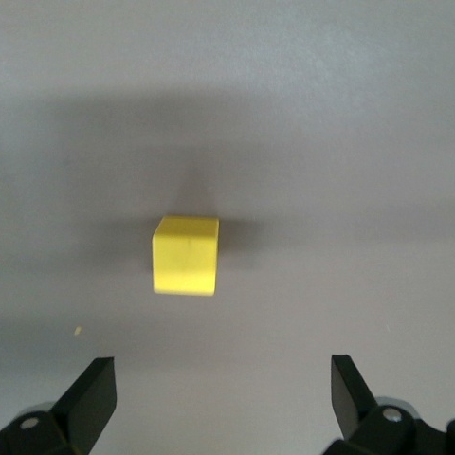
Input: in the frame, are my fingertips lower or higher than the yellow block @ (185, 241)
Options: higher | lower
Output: lower
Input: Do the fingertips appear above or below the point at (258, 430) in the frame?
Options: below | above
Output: above
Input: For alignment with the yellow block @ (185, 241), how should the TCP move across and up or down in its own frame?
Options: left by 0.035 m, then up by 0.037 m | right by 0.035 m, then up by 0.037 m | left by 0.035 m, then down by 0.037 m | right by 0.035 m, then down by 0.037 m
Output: left by 0.035 m, then up by 0.037 m
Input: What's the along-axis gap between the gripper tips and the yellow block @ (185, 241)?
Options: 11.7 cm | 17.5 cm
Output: 11.7 cm
